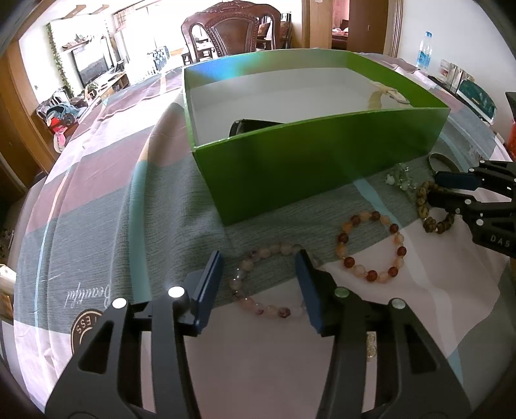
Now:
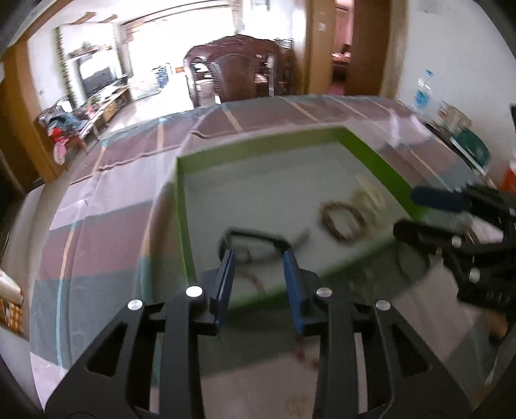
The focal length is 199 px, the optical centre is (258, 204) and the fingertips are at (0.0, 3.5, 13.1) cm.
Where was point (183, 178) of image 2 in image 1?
[190, 92]
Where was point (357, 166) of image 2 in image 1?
[368, 80]
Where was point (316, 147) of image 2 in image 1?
[325, 68]
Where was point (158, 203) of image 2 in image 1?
[161, 119]
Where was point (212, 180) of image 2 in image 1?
[219, 95]
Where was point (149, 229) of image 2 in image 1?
[149, 141]
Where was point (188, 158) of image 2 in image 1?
[195, 69]
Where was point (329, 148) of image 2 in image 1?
[339, 71]
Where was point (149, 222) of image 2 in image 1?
[150, 136]
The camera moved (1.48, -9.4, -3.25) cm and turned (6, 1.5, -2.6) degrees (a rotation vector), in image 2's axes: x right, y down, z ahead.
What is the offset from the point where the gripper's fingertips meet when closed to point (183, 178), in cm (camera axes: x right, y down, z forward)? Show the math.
In image 1: (190, 92)
Lens distortion: too large to triangulate
Estimated depth ≈ 26.9 cm
Right of the camera ≈ -10.6 cm
Down from the camera ≈ -3.8 cm
From the fingertips = (right, down, depth) − fingertips = (-10.6, -3.8, 26.9) − (0.0, 3.5, 13.1) = (-10.6, -7.3, 13.8) cm
Between the fingers? no
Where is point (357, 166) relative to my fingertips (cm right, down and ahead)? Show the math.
In image 1: (368, 80)
Lens distortion: too large to triangulate
Estimated depth ≈ 29.4 cm
Right of the camera ≈ 16.3 cm
Down from the camera ≈ -6.3 cm
From the fingertips = (right, down, depth) − fingertips = (16.3, -6.3, 29.4) − (0.0, 3.5, 13.1) = (16.3, -9.8, 16.3) cm
Between the fingers? no
